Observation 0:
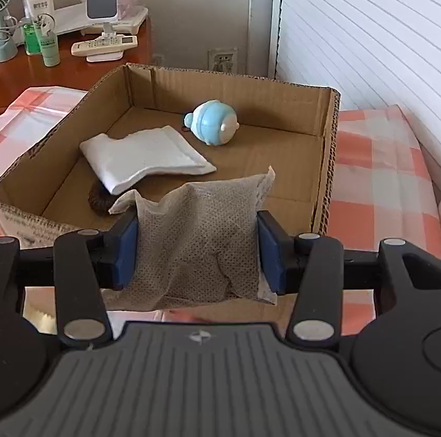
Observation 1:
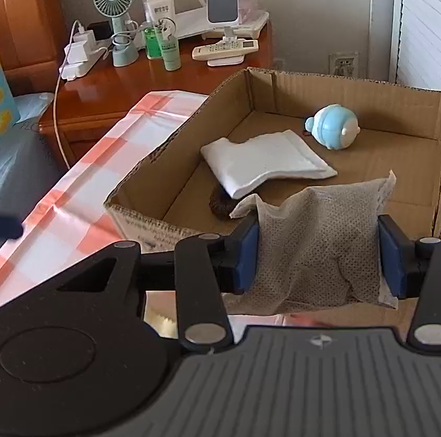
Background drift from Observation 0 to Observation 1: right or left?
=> right
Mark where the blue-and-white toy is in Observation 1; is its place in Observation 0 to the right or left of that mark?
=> left
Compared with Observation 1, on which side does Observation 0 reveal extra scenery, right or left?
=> right
